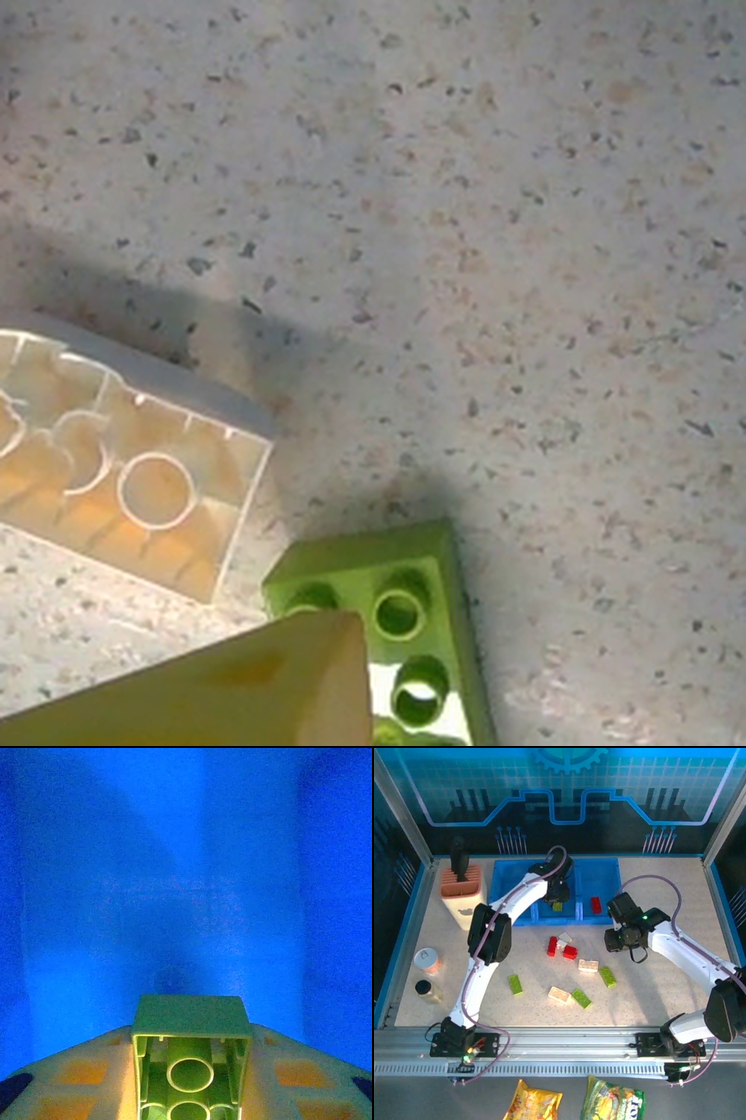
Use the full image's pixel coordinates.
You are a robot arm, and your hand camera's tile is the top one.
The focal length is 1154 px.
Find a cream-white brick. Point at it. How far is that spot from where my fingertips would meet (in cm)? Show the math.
Where the fingertips would meet: pixel (565, 670), depth ≈ 9.3 cm
Cream-white brick: pixel (77, 451), depth ≈ 19.4 cm
Forward = object depth - fingertip depth = 19.4 - 9.3 = 10.1 cm
Right of the fingertips ≈ -8.1 cm
Down from the fingertips ≈ 0.0 cm
Straight-line distance = √(forward² + right² + down²) = √(10.1² + (-8.1)² + 0.0²) = 12.9 cm
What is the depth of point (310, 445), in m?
0.214
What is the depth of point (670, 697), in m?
0.216
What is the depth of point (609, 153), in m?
0.208
